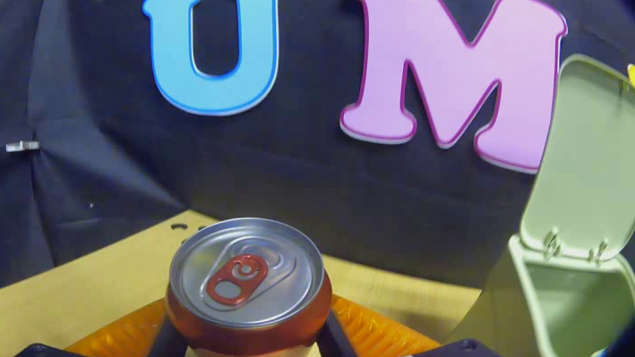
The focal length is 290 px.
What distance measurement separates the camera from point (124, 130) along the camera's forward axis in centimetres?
59.1

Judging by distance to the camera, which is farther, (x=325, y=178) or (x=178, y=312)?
(x=325, y=178)

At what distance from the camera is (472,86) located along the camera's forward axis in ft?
1.132

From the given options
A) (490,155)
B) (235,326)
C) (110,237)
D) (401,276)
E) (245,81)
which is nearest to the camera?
(235,326)

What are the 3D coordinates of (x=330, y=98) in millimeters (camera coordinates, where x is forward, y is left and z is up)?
(429, -23, 137)

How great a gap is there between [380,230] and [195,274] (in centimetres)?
47.6

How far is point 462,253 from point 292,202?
36.2 cm

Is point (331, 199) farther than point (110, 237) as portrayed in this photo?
No

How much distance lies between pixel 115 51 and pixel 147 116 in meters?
0.206

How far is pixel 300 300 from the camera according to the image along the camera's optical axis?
0.084m

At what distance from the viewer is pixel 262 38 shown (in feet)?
1.321

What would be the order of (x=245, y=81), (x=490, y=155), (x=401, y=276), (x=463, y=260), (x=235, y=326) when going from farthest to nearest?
(x=401, y=276) → (x=463, y=260) → (x=245, y=81) → (x=490, y=155) → (x=235, y=326)

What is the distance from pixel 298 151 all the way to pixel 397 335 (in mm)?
420

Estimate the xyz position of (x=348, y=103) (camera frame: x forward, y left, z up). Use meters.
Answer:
(0.422, -0.051, 0.127)

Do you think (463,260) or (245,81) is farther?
(463,260)

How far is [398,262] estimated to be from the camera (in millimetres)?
562

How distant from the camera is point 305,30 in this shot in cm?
38.6

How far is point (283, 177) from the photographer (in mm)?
536

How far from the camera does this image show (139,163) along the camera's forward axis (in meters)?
0.652

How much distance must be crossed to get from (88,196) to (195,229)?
0.366 m

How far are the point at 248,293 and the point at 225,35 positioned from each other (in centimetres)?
47.5

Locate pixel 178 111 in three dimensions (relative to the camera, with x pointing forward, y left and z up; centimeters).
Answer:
(51.7, 27.4, 15.7)

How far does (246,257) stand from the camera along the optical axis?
93 mm
